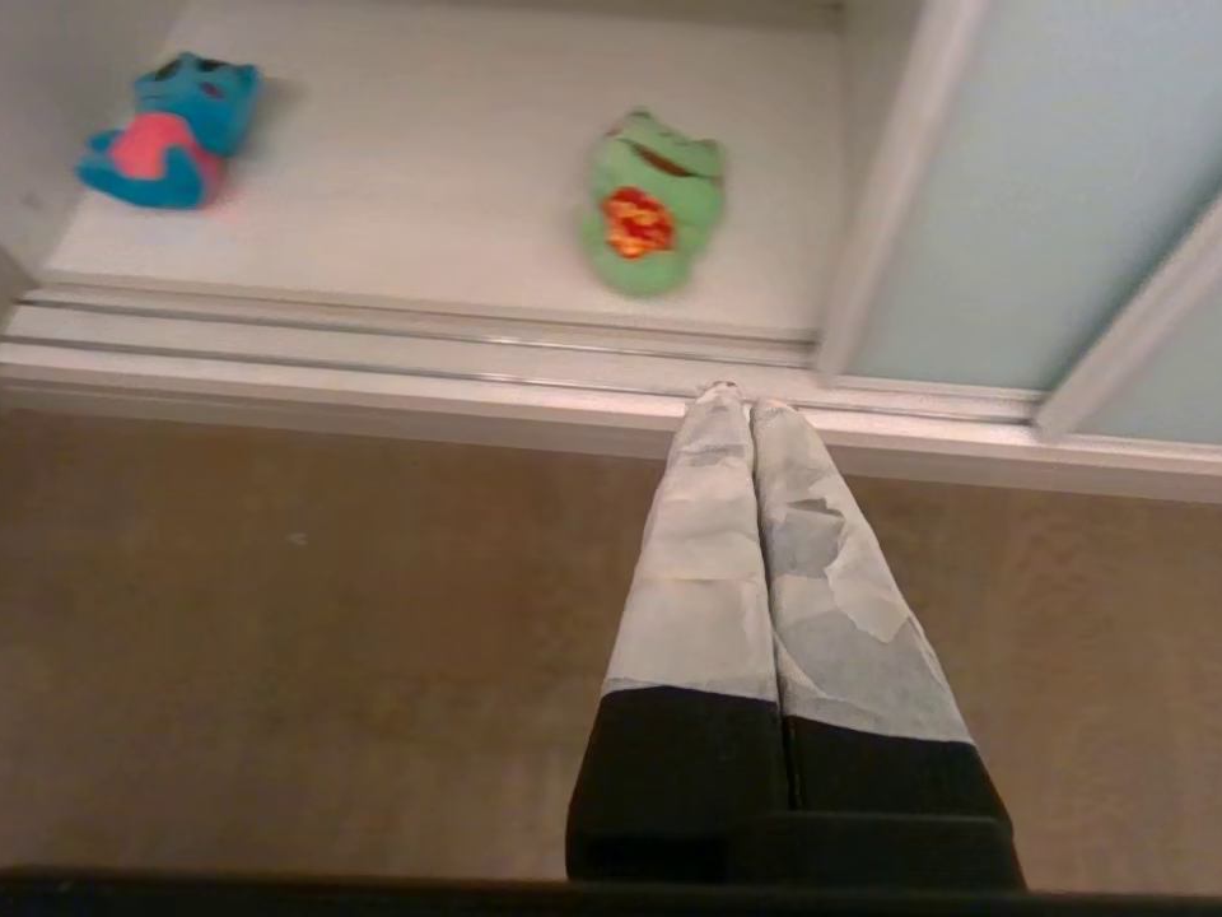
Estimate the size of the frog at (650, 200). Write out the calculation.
True size ≈ 15.6 cm
Edge pixels: (611, 286), (681, 134)
Apparent size = sqrt((681 - 611)^2 + (286 - 134)^2) = 167 px
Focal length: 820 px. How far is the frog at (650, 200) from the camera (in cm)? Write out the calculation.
Distance = focal length * true size / apparent size = 820 * 15.6 / 167 = 76.6 cm
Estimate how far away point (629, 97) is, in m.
0.872
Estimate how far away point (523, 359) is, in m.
0.737
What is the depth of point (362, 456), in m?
0.766
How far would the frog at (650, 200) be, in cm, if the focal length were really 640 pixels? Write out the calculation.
Distance = focal length * true size / apparent size = 640 * 15.6 / 167 = 59.8 cm
